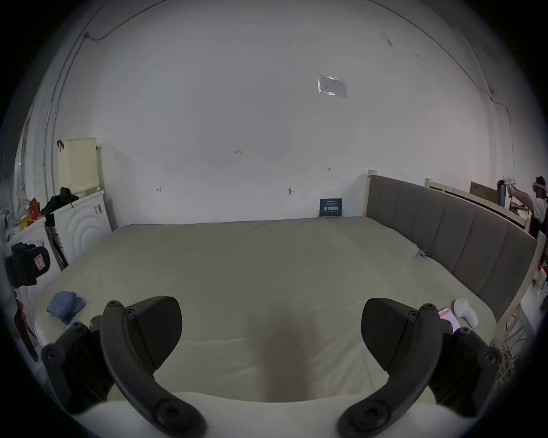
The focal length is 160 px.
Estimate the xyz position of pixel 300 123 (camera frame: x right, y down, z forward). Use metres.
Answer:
(0.174, -0.638, 0.948)

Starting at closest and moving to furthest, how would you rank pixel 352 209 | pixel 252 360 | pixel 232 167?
1. pixel 252 360
2. pixel 232 167
3. pixel 352 209

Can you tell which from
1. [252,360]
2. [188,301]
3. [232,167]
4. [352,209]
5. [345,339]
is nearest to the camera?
[252,360]

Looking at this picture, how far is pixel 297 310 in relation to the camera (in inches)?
15.61

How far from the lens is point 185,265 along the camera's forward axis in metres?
0.59

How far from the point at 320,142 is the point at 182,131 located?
95.9cm

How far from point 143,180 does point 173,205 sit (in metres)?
0.35

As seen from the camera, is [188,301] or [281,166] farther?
[281,166]

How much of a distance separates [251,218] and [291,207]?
29.5cm

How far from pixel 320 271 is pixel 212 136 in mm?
1005

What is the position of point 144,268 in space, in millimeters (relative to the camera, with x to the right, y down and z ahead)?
(-560, 213, 537)

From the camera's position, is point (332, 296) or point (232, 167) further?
point (232, 167)

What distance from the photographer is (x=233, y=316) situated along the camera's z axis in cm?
37.7

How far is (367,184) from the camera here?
1064 millimetres

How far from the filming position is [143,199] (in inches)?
40.35

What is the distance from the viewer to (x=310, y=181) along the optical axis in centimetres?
109.0

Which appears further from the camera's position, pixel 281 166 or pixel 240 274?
pixel 281 166

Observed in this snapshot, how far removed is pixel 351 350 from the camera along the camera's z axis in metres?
0.26

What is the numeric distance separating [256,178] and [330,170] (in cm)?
52.0

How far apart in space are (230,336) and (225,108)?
3.847 feet

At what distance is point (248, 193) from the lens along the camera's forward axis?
1.09m

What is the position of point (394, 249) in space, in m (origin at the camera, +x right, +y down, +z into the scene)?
(0.541, 0.136, 0.592)

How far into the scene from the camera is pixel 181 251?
0.69 meters
